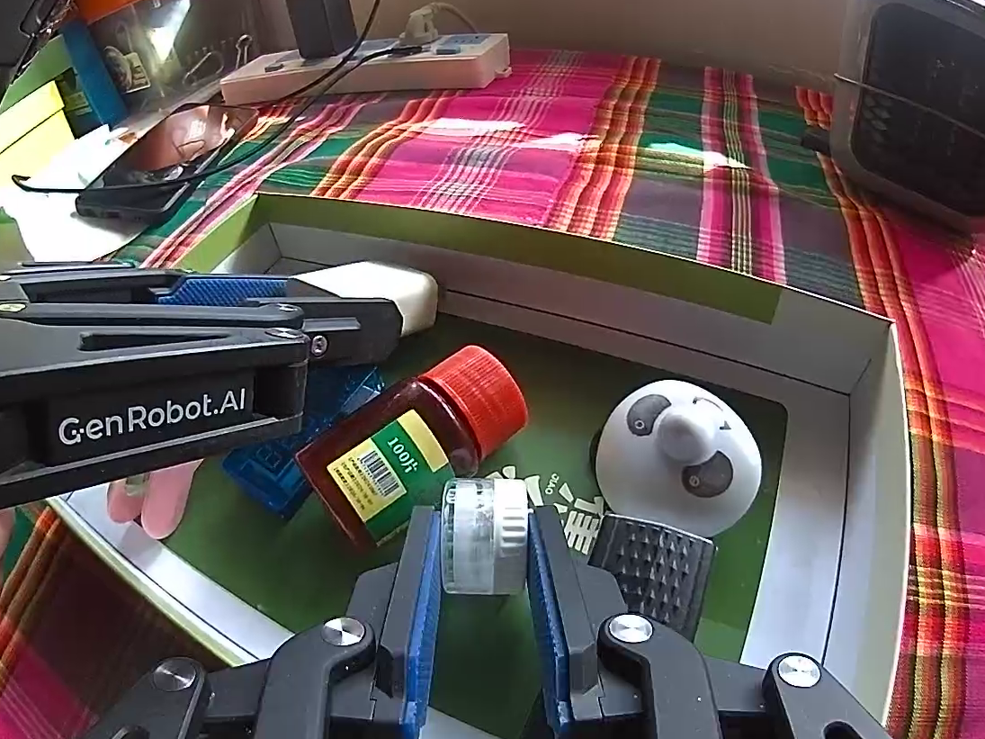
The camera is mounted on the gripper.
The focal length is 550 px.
Can I get the width of the red-capped bottle? 2.7 cm
How long is the red-capped bottle from one end to the other? 5.6 cm
Quick one: depth of the red-capped bottle? 13.0 cm
